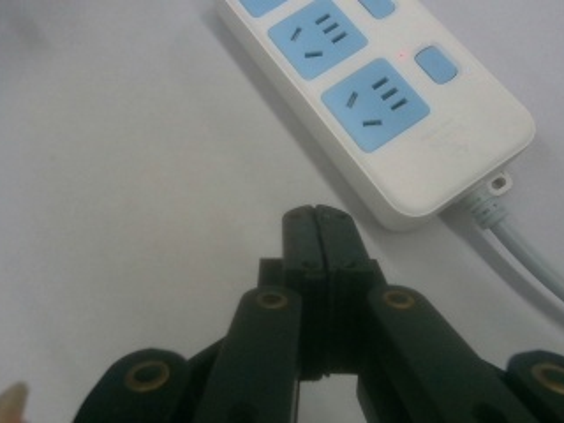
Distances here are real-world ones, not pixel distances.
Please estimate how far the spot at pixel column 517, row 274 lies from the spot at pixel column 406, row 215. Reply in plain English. roughly 0.063 meters
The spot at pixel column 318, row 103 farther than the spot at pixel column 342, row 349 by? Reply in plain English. Just about 0.081 meters.
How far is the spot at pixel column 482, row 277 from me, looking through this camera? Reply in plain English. Somewhere near 0.168 meters.
